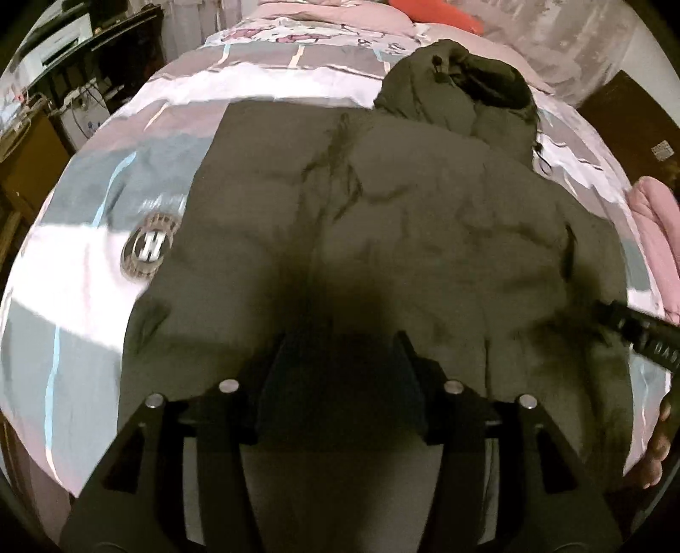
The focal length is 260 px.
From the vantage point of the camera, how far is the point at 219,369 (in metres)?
0.141

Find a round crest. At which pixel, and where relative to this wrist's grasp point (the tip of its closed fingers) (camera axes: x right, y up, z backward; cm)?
[149, 247], offset (-20.5, 6.1, -9.7)

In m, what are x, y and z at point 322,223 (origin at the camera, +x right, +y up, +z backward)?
(-0.012, 0.035, -0.187)

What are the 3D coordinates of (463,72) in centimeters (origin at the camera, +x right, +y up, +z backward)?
(26.6, 42.5, -38.9)

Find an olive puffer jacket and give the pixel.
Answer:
[382, 238]

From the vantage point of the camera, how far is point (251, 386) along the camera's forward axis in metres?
0.078

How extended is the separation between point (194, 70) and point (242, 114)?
1.553 ft

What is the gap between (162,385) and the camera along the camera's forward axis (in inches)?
5.04

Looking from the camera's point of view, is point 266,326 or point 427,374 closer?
point 427,374

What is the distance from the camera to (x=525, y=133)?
0.268 m

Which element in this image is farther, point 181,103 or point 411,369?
point 181,103

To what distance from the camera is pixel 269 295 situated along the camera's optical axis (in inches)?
6.49

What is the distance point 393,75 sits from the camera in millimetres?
342

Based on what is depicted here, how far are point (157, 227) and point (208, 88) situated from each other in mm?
352

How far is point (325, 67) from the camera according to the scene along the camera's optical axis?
450 mm

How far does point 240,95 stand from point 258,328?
1.405 feet

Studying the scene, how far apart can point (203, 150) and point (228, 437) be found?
0.353 m

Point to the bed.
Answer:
[85,306]

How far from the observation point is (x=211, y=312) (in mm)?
155

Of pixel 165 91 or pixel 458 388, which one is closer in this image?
pixel 458 388
